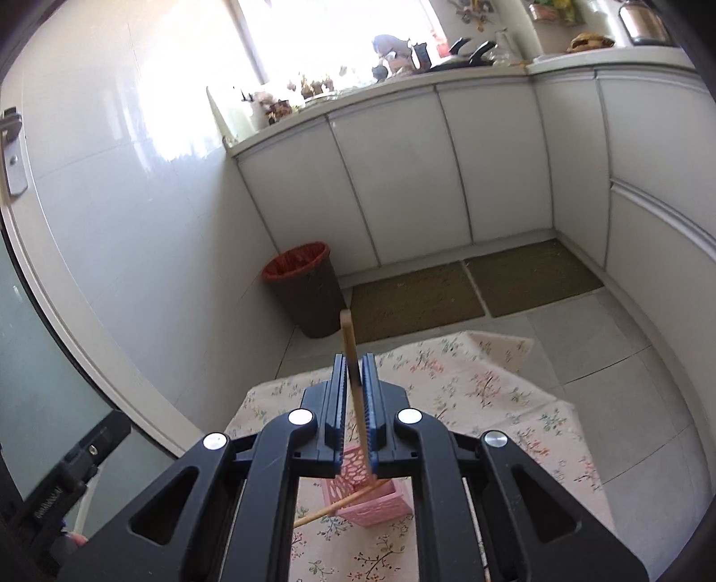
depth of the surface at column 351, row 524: 26.3 centimeters
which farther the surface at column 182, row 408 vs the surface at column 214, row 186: The surface at column 214, row 186
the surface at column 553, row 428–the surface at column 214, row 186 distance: 106.3 centimeters
